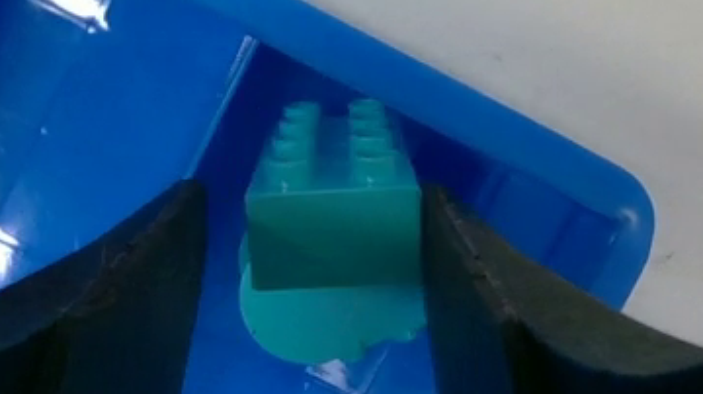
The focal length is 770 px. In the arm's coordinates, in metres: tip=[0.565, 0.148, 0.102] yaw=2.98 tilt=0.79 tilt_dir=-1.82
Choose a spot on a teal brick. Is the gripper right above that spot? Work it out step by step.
Teal brick: at (332, 201)
Spot straight below the gripper: (310, 200)
Gap right in the image: about 0.004 m
Gap up in the image: about 0.003 m
Image right, in the arm's axes = (cos(yaw), sin(yaw)) = (cos(2.98), sin(2.98)) = (-0.987, 0.161)
Image up, in the arm's axes = (-sin(yaw), cos(yaw)) = (-0.161, -0.987)
Move = gap right * image right + gap up * image up = 0.004 * (-0.987, 0.161) + 0.003 * (-0.161, -0.987) = (-0.004, -0.002) m
New position = tip + move = (0.565, 0.148) + (-0.004, -0.002) = (0.561, 0.146) m
Length of the move = sqrt((-0.004)^2 + (-0.002)^2) = 0.004 m
Lined up (within 0.02 m)? 0.004 < 0.02, so yes
